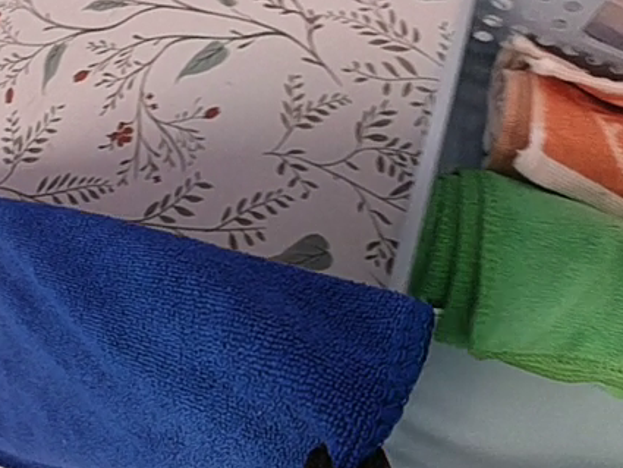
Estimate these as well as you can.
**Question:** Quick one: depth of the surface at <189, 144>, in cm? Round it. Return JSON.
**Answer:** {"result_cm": 25}

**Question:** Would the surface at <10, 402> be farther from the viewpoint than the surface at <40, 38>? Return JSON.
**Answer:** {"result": false}

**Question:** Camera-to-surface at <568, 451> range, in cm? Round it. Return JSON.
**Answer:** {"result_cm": 23}

